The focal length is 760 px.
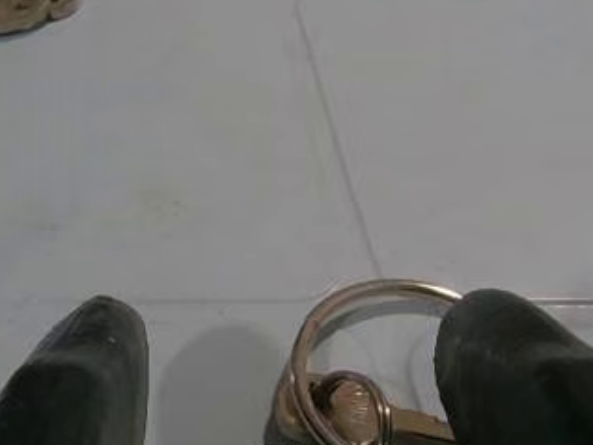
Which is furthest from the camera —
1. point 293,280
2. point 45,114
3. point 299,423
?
point 45,114

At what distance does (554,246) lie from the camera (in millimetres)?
142

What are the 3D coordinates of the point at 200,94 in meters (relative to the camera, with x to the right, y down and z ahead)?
(-0.022, -0.028, 0.170)

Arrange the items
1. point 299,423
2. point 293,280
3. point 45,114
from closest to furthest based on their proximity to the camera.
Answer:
1. point 299,423
2. point 293,280
3. point 45,114

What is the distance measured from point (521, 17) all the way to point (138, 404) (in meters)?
0.144

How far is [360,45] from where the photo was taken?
186mm

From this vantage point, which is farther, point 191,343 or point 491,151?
point 491,151

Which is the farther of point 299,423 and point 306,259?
point 306,259

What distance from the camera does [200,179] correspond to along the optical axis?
0.496 ft

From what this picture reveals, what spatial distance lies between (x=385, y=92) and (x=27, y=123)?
79 mm

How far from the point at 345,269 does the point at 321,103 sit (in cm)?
4.8

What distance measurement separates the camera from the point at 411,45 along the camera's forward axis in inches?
7.33

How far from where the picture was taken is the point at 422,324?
0.130m

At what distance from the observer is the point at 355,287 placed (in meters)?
0.133

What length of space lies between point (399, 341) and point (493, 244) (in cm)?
2.8

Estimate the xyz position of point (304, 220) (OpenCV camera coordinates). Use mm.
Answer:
(1, 0, 144)

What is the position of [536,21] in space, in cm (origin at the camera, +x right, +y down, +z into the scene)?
(5.9, -4.9, 19.6)

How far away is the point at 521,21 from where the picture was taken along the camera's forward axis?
7.67 inches

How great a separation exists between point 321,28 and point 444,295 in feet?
0.277

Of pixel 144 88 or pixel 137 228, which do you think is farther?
pixel 144 88

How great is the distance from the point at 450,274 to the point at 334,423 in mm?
40

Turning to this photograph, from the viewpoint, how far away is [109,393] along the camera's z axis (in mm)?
77

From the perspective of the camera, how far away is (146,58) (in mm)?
179
